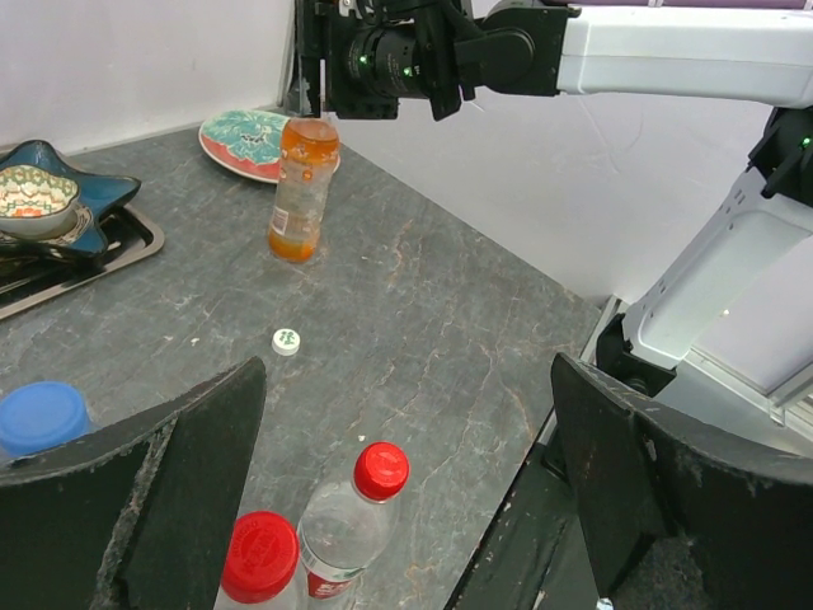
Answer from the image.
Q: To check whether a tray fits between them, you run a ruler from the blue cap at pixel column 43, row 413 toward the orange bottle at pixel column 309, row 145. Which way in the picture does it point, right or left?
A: Right
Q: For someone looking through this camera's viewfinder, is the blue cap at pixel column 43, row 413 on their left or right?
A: Left
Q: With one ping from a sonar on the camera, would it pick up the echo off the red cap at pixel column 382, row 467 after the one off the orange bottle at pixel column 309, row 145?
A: No
